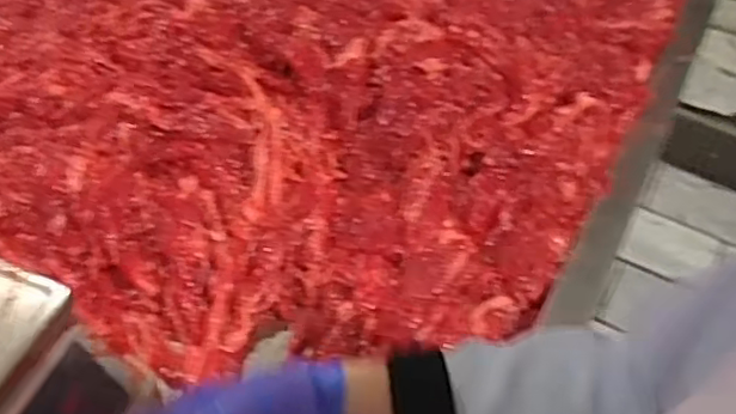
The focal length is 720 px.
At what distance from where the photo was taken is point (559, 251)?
722 millimetres

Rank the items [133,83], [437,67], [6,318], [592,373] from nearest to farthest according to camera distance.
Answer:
[592,373], [6,318], [133,83], [437,67]

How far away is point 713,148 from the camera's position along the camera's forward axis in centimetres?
210.4

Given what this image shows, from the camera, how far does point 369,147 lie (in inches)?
31.44

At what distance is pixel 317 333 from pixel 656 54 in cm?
57.3

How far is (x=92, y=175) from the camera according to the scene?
685 millimetres

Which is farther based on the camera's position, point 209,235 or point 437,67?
point 437,67

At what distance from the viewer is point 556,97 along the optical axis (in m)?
0.843

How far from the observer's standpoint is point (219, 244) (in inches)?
27.11

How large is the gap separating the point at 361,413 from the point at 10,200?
1.445 ft

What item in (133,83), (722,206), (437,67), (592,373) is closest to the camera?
(592,373)

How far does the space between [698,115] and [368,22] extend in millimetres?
1629

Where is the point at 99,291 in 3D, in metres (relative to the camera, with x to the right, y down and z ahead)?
(-0.261, 0.081, 0.662)

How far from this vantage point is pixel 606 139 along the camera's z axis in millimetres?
814

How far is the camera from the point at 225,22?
79.9 cm

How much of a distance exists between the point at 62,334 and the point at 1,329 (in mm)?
43

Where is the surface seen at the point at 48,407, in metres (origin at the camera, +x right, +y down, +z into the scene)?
(-0.230, 0.144, 0.486)

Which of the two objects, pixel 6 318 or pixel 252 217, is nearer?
pixel 6 318

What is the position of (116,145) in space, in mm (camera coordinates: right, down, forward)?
(-262, -64, 710)

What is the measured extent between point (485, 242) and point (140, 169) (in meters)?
0.355

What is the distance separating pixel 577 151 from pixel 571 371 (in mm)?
422

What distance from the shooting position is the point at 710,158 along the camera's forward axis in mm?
2074

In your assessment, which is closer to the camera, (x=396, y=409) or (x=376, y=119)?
(x=396, y=409)
